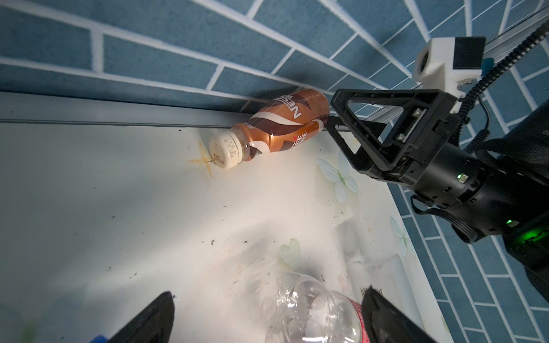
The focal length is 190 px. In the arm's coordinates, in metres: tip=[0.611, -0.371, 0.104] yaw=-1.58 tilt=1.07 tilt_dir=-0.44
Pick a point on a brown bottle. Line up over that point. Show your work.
Brown bottle: pixel (292, 118)
Going straight down, the gripper lands at: (201, 295)
Error right in the picture ~ 0.056 m
Error up in the picture ~ 0.161 m
Picture right, in the arm's axes = (cos(yaw), sin(yaw)) = (cos(-1.58), sin(-1.58)) = (-0.009, -1.000)
Picture up, in the arm's axes = (-sin(yaw), cos(yaw)) = (1.000, -0.009)
Move = error right * picture right + error up * picture up = 0.056 * (-0.009, -1.000) + 0.161 * (1.000, -0.009) = (0.160, -0.057) m
New position = tip + move = (0.611, -0.371) + (0.160, -0.057) = (0.771, -0.428) m
Length of the move = sqrt(0.160**2 + (-0.057)**2) = 0.170 m
Lined up already (within 0.02 m)? 0.170 >= 0.02, so no
